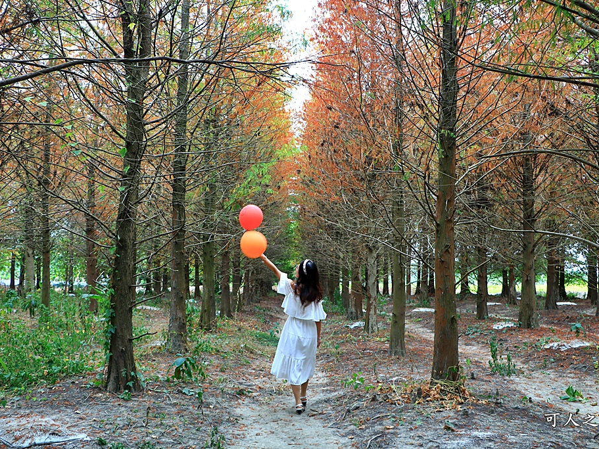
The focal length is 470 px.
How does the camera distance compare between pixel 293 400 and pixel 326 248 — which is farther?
pixel 326 248

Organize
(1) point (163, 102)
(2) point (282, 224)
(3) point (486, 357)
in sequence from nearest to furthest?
(1) point (163, 102)
(3) point (486, 357)
(2) point (282, 224)

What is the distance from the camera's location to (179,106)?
19.0ft

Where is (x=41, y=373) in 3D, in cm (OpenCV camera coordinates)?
(-351, 203, 645)

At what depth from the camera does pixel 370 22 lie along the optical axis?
871 centimetres

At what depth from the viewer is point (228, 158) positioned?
28.6 feet

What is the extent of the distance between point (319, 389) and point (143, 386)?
117 inches

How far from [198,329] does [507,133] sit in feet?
30.0

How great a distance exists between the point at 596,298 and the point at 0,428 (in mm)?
23485

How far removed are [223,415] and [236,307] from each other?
45.3 ft

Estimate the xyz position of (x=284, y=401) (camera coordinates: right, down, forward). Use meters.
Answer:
(-0.22, 2.61, 6.97)

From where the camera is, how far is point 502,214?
15.0m

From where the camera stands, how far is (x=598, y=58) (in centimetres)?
755

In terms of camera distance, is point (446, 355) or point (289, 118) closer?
point (446, 355)

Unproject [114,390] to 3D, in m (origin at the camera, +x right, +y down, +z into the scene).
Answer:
(-2.29, 2.05, 5.84)

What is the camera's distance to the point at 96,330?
457 inches

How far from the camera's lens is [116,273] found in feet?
19.5

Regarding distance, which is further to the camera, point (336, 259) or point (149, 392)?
point (336, 259)

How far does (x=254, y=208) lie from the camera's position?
623 centimetres

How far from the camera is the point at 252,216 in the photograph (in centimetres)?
614

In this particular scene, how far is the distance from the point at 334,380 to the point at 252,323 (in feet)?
34.6

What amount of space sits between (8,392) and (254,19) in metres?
6.11

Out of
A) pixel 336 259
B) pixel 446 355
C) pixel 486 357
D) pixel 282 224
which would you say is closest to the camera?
pixel 446 355
